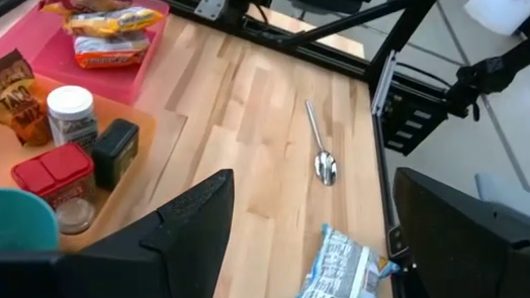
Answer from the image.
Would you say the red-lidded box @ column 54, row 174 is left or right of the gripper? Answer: left
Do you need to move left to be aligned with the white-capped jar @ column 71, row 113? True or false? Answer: true
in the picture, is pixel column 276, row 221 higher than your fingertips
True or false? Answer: false
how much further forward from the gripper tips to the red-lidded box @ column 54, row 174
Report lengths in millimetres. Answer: about 203 millimetres
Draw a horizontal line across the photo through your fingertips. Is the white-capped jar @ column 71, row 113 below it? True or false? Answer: false
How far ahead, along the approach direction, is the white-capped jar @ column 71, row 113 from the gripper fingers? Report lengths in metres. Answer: about 0.247 metres
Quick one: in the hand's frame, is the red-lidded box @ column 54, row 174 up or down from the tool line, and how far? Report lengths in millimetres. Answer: 110 millimetres down
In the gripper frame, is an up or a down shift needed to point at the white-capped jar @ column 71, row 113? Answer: down
